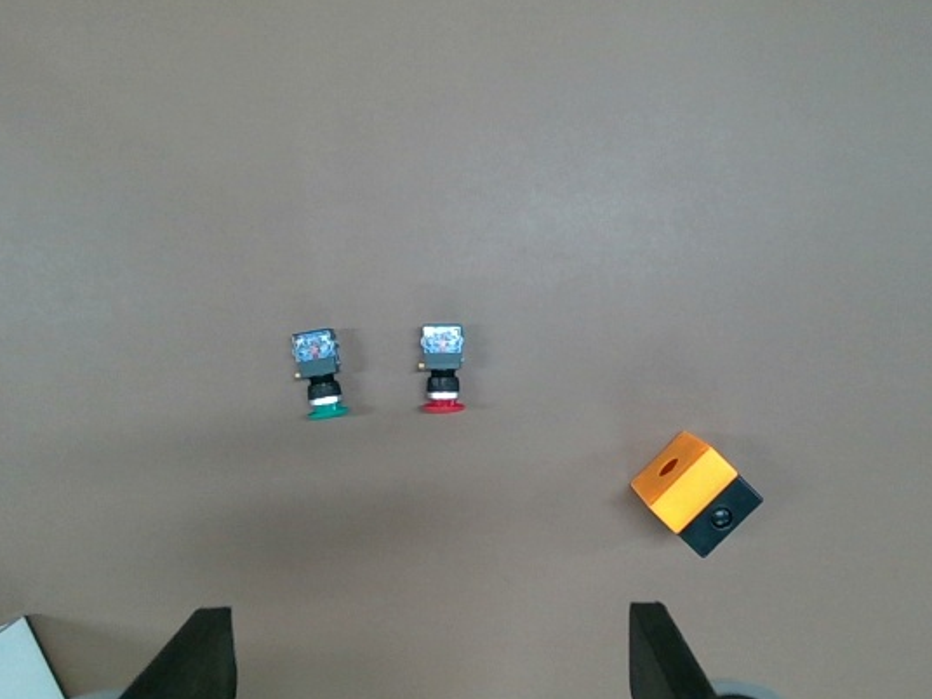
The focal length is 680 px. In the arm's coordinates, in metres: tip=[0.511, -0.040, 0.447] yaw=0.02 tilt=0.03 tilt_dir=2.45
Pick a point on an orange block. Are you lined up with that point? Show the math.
Orange block: pixel (687, 473)
Going straight down, the gripper lands at: (471, 387)
Offset right in the image ≈ 0.178 m
Offset up in the image ≈ -0.065 m
Image right, in the arm's axes = (cos(yaw), sin(yaw)) = (cos(0.02), sin(0.02)) = (1.000, 0.020)
Image up, in the arm's axes = (-sin(yaw), cos(yaw)) = (-0.020, 1.000)
Move = offset right · image right + offset up · image up = 0.178 · (1.000, 0.020) + (-0.065) · (-0.020, 1.000) = (0.179, -0.061) m
New position = tip + move = (0.511, -0.040) + (0.179, -0.061) = (0.690, -0.101) m
Distance to move = √(0.179² + (-0.061)²) = 0.189 m
Lined up (within 0.02 m)? 0.189 ≥ 0.02, so no
